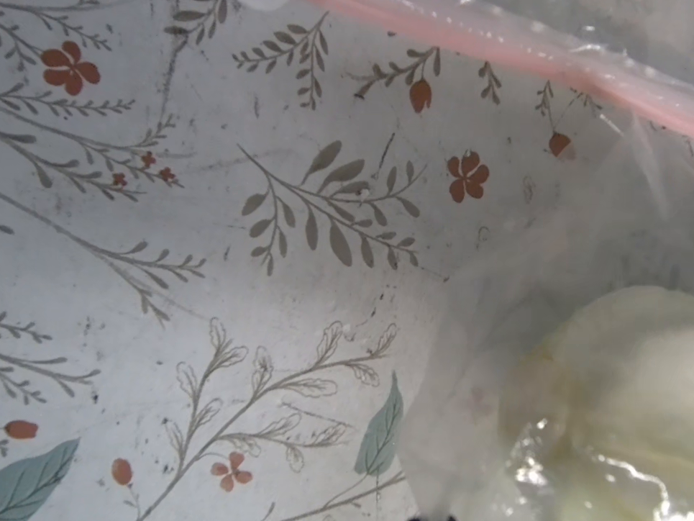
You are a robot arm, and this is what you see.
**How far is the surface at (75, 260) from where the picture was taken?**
0.165 m

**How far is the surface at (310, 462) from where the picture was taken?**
0.172 m

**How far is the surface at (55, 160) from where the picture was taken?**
0.163 m

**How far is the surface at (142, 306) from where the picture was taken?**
0.166 m

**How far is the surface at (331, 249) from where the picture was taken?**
0.169 m

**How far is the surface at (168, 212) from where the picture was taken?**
0.166 m

